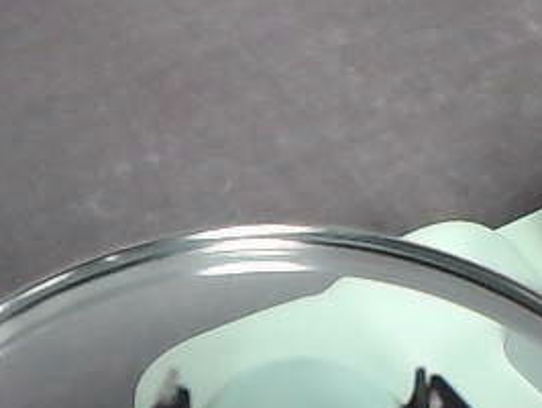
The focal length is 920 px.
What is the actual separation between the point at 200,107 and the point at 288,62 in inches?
2.60

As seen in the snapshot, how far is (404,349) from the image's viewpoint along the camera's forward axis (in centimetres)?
18.5

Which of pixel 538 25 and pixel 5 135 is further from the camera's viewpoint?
pixel 538 25

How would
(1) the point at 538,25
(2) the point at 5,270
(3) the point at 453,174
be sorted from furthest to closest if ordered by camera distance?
(1) the point at 538,25, (3) the point at 453,174, (2) the point at 5,270

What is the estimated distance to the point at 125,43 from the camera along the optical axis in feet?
1.93

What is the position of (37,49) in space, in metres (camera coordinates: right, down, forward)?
(-0.146, -0.096, 0.585)

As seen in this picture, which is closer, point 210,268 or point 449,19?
point 210,268

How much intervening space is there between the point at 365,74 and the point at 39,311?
41.5cm

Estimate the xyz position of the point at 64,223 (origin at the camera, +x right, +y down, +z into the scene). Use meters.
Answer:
(-0.109, 0.010, 0.494)

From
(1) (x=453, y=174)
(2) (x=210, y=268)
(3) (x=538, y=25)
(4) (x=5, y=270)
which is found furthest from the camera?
(3) (x=538, y=25)

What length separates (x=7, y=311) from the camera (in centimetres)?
17.6

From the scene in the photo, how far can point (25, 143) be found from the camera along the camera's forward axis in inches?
20.92

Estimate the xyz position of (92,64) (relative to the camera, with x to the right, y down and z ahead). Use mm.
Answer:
(-110, -87, 576)

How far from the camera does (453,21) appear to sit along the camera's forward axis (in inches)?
23.62

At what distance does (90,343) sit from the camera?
17.9 centimetres

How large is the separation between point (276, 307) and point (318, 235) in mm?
18

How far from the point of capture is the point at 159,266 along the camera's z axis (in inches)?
7.41

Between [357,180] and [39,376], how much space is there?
0.35 m

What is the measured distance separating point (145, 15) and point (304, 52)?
109 millimetres

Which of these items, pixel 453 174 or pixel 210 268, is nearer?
pixel 210 268

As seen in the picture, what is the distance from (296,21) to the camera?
0.60 m

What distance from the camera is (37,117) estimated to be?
545 mm
